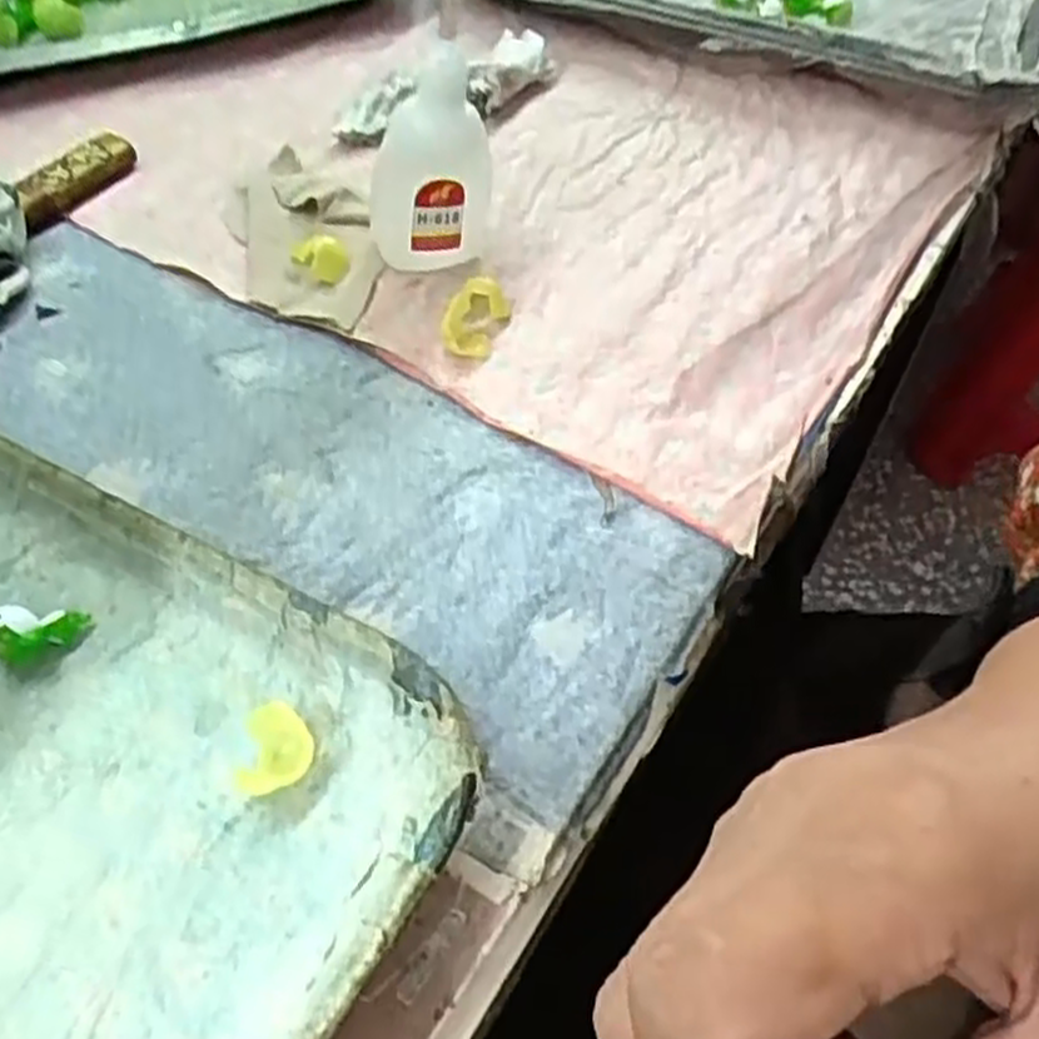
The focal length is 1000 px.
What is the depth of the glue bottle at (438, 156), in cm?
36.1
